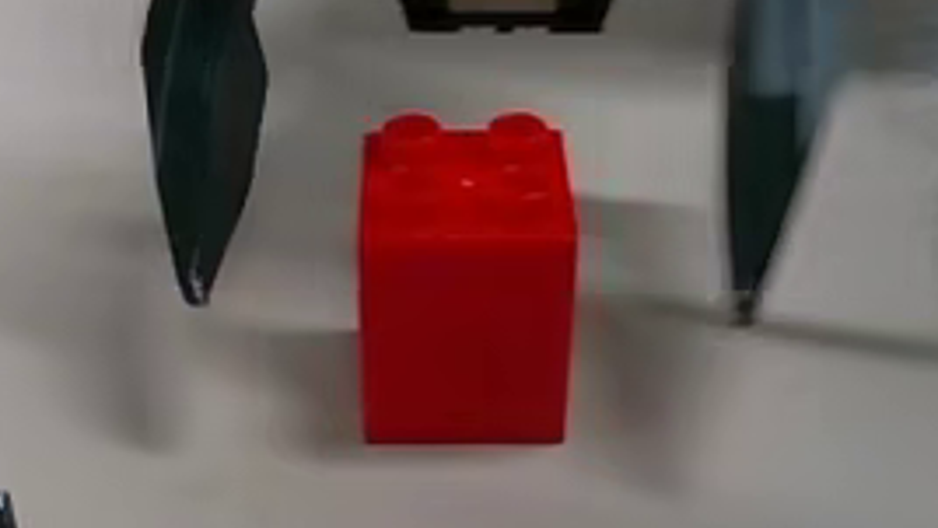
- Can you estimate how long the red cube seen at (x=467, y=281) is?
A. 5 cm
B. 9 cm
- A. 5 cm
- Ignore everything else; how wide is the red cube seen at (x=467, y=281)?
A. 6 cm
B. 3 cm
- B. 3 cm
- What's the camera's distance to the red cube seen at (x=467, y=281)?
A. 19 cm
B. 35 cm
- A. 19 cm
